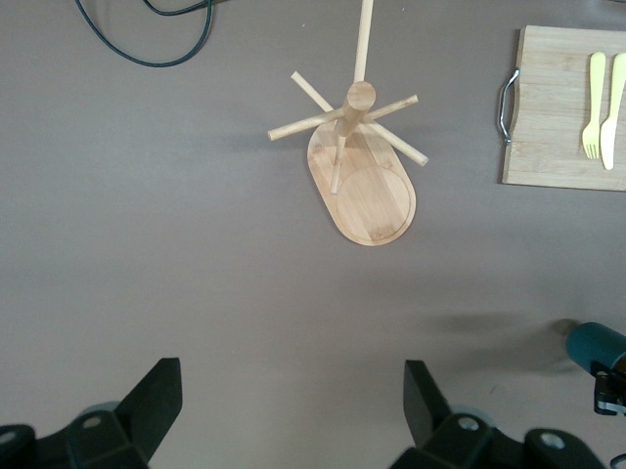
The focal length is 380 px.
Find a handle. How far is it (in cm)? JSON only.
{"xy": [599, 59], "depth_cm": 57.2}
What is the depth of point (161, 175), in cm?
61.2
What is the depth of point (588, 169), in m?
0.60
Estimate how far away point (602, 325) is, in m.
0.61
